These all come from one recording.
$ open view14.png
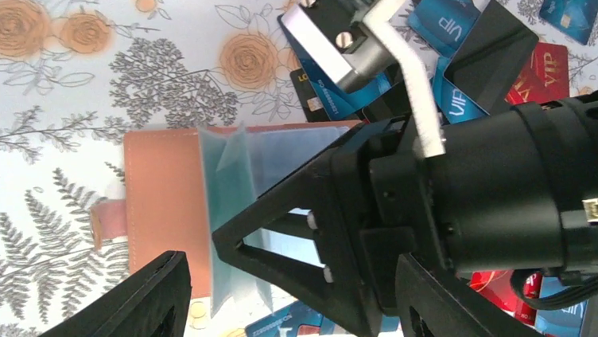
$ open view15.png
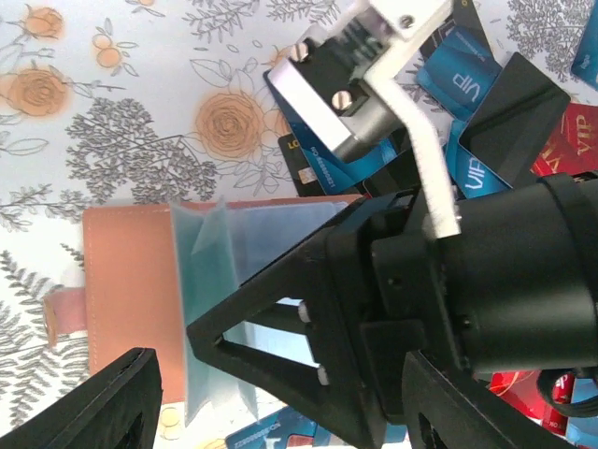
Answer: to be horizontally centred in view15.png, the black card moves left.
